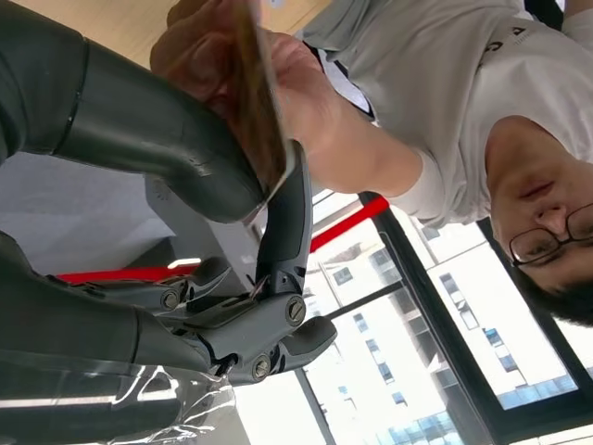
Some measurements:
Between point (527,362) and point (296,380), the one that comes first in depth is point (527,362).
From point (107,208) to point (527,362) it is 3.02 meters.
From where the picture was taken, point (346,255) is about 3.78 meters away.
The z-distance from the camera to point (107,208) is 2.24 meters.
The camera is separated from point (398,300) by 3.47 meters.
Seen from the camera, point (311,409) lies at a depth of 3.61 meters.
